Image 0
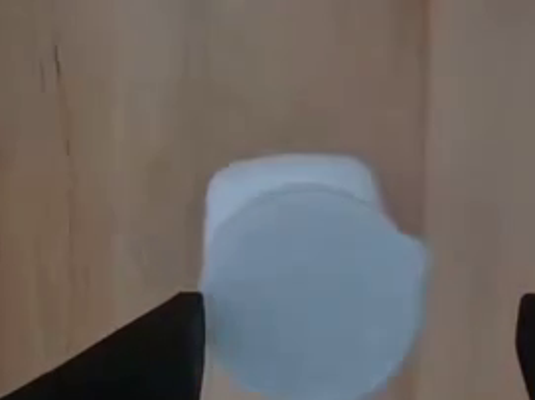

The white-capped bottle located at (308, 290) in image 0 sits 4.3 inches from the camera.
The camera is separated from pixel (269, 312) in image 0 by 4.3 inches.
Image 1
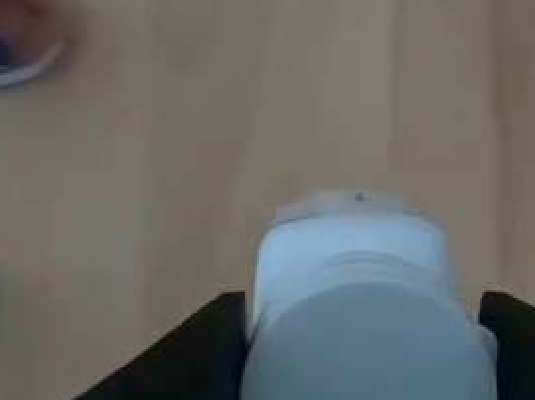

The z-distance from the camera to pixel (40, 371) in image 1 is 8.1 inches.
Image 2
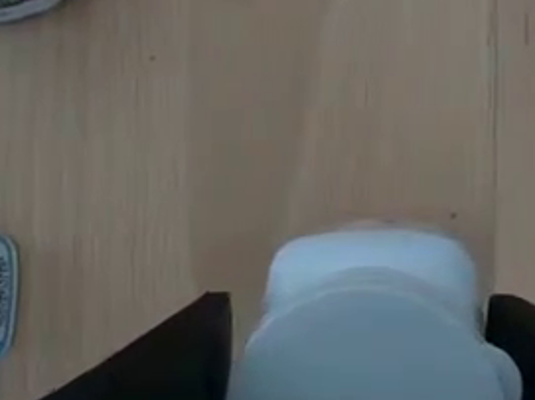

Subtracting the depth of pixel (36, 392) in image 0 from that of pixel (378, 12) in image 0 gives 4.6 inches.
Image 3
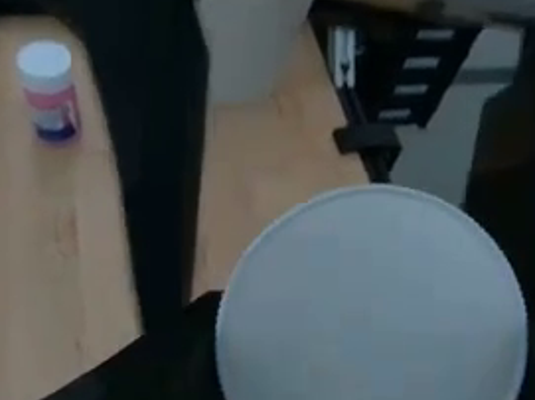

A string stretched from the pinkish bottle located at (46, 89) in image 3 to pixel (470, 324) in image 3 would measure 17.6 inches.
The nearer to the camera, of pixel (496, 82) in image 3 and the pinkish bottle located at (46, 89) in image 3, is the pinkish bottle located at (46, 89) in image 3.
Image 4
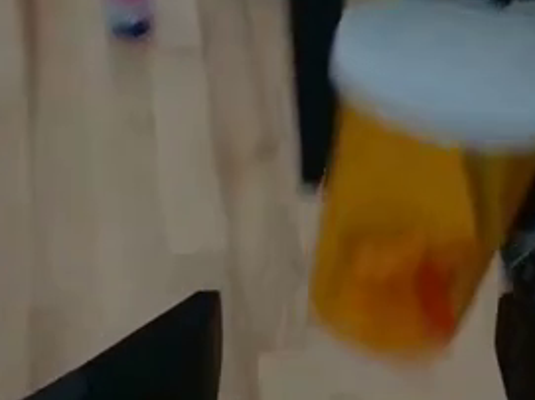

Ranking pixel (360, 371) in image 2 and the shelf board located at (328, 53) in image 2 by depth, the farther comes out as the shelf board located at (328, 53) in image 2.
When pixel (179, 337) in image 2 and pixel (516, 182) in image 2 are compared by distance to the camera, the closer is pixel (179, 337) in image 2.
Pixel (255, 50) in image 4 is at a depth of 21.8 inches.
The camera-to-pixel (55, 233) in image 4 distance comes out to 17.8 inches.
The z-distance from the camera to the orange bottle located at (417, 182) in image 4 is 4.3 inches.
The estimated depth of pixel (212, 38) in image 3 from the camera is 20.4 inches.
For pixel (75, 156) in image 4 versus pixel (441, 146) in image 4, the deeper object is pixel (75, 156) in image 4.
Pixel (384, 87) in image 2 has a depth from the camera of 6.4 inches.
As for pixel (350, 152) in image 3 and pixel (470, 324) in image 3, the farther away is pixel (350, 152) in image 3.
